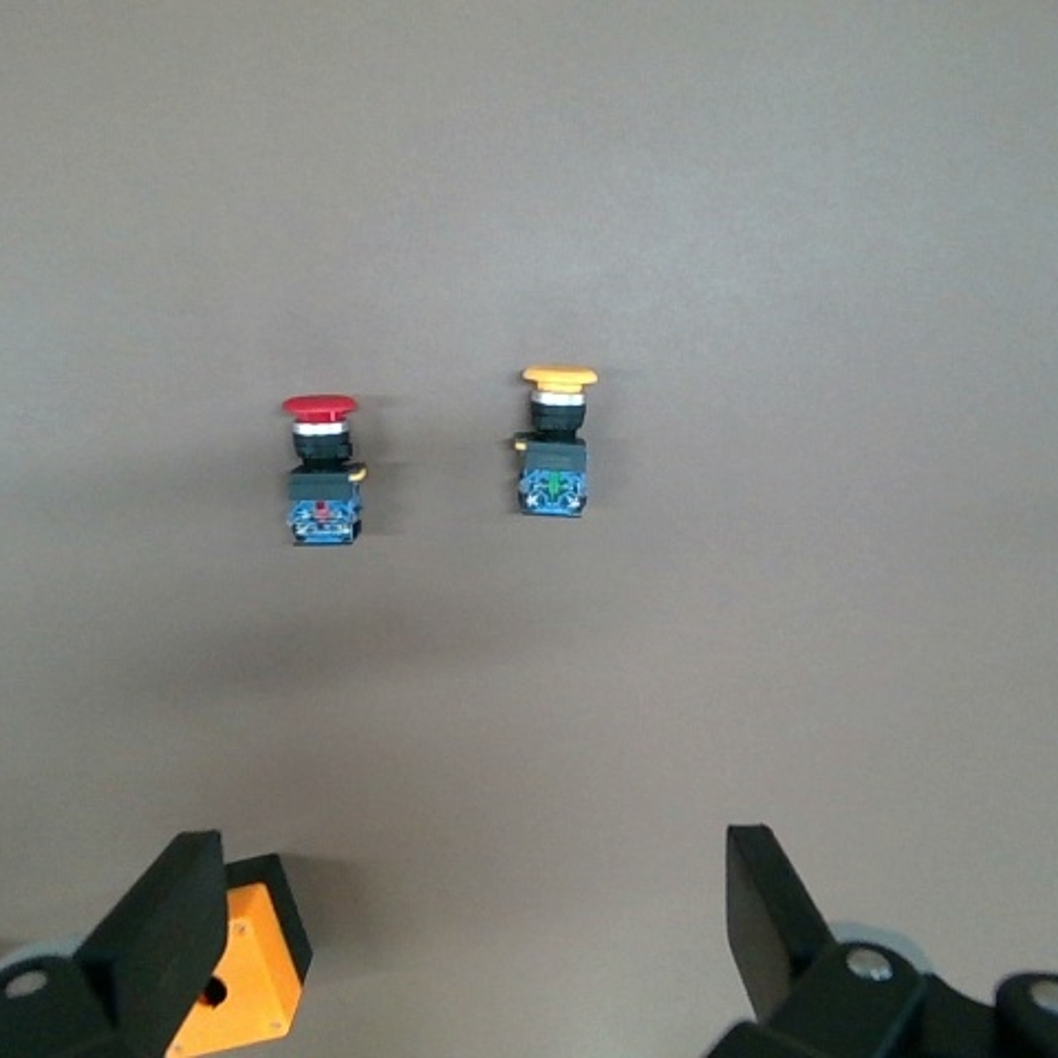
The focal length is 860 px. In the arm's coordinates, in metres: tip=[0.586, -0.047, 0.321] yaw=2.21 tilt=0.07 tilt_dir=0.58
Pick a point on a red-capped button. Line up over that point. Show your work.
Red-capped button: pixel (318, 406)
Where the gripper would land: (509, 530)
Error right in the picture: about -0.097 m
Error up in the picture: about 0.071 m
Picture right, in the arm's axes = (cos(yaw), sin(yaw)) = (cos(2.21), sin(2.21)) = (-0.597, 0.803)
Picture up, in the arm's axes = (-sin(yaw), cos(yaw)) = (-0.803, -0.597)
Move = error right * picture right + error up * picture up = -0.097 * (-0.597, 0.803) + 0.071 * (-0.803, -0.597) = (0.001, -0.120) m
Target = tip + move = (0.586, -0.047) + (0.001, -0.120) = (0.587, -0.167) m
Length of the move = sqrt(0.001^2 + (-0.120)^2) = 0.120 m
Lined up already (within 0.02 m)? 0.120 >= 0.02, so no
